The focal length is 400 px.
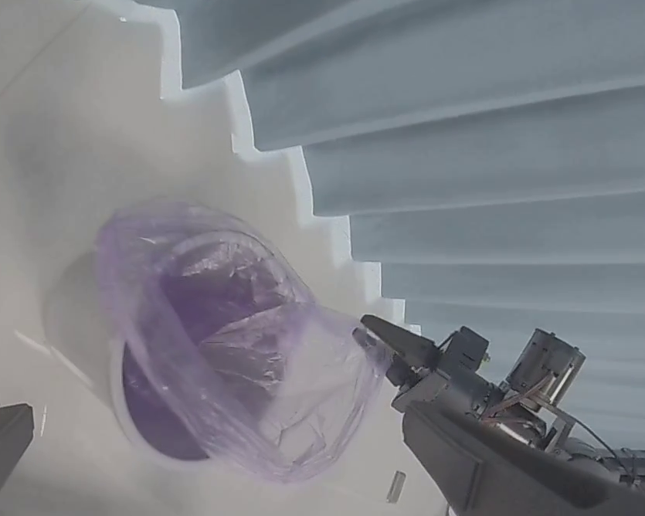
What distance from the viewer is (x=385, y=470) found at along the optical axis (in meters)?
1.31

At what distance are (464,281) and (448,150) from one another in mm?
417

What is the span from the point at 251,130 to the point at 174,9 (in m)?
0.27

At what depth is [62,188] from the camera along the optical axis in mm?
433

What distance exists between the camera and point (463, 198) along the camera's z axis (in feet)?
2.23

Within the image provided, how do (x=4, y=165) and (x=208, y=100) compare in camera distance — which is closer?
(x=4, y=165)

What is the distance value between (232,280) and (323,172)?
0.45m

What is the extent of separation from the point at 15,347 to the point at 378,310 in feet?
3.13

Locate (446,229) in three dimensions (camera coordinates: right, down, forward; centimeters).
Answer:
(25.4, -5.6, 83.3)

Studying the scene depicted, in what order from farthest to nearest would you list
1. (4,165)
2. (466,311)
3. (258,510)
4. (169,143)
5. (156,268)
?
(466,311)
(258,510)
(169,143)
(4,165)
(156,268)

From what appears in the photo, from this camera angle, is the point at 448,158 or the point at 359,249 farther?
the point at 359,249

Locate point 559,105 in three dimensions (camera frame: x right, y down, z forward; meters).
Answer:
(0.368, -0.214, 0.559)

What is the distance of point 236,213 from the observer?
70.2cm

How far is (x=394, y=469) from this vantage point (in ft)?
4.53

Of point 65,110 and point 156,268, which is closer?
point 156,268

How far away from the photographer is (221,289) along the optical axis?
406mm

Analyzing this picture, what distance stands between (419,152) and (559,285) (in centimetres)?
46.8

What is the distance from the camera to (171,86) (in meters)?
0.57

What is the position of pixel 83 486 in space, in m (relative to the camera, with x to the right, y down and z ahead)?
(-0.318, 0.341, 0.464)

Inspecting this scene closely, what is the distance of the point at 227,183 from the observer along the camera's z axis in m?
0.69

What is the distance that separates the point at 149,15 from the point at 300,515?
3.693 feet

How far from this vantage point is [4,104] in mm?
357

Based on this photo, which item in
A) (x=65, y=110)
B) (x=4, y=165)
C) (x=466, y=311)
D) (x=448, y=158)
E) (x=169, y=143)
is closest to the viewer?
(x=4, y=165)
